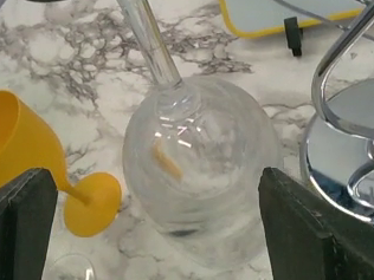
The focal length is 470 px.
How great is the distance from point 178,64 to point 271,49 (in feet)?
0.380

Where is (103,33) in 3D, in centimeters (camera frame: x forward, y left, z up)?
(65.1, 11.9, 15.2)

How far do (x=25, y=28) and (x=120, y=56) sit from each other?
0.236 m

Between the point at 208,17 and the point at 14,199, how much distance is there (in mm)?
495

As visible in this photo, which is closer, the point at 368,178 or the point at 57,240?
the point at 368,178

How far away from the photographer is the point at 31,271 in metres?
0.125

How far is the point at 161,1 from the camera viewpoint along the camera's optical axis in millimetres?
631

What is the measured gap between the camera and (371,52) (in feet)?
1.482

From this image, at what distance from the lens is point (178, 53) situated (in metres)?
0.567

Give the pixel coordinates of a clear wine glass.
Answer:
(193, 150)

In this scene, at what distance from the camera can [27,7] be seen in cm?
78.3

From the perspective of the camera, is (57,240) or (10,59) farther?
(10,59)

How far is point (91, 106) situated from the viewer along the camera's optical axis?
586 mm

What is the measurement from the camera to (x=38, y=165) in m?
0.397

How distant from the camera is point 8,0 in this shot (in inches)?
32.48

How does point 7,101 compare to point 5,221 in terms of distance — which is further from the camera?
point 7,101

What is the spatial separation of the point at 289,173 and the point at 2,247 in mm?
351

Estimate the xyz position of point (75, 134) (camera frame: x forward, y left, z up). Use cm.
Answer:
(57.6, 14.0, 0.8)
